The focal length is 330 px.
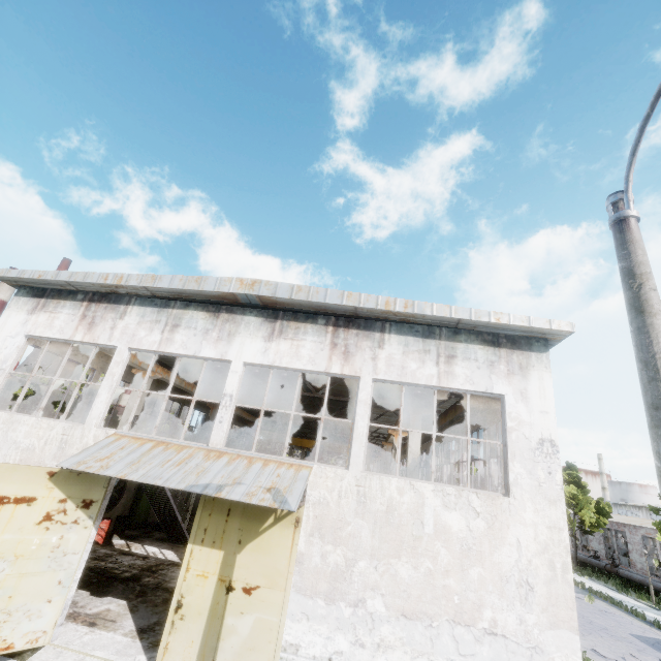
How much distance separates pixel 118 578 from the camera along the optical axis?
485 inches

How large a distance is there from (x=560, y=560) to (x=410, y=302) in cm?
729

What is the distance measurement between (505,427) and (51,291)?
16103 mm

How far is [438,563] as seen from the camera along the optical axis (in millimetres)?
7930

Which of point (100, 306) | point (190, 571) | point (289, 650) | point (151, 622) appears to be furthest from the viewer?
point (100, 306)

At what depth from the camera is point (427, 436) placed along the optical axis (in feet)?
86.0

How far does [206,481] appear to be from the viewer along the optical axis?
7934mm

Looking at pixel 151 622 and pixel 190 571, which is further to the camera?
pixel 151 622

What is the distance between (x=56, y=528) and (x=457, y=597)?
997 cm

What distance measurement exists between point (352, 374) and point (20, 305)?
12546mm

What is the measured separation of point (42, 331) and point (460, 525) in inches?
575

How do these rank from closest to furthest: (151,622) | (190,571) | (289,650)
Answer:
(289,650) → (190,571) → (151,622)

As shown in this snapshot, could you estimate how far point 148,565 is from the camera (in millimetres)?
14125

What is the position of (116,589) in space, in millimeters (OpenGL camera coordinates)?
(-7442, -8984, -11477)

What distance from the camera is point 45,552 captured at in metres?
8.18

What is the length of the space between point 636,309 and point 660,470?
1593 millimetres

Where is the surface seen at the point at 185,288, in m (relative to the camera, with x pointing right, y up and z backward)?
(-4.85, 1.40, -11.05)

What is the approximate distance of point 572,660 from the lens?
7.04m

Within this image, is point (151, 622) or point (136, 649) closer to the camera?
point (136, 649)

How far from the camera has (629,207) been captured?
391 cm

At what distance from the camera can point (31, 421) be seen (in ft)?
33.9

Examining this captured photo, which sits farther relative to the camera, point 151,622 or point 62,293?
point 62,293

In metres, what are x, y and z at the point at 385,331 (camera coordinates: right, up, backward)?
(1.75, -0.02, -10.45)
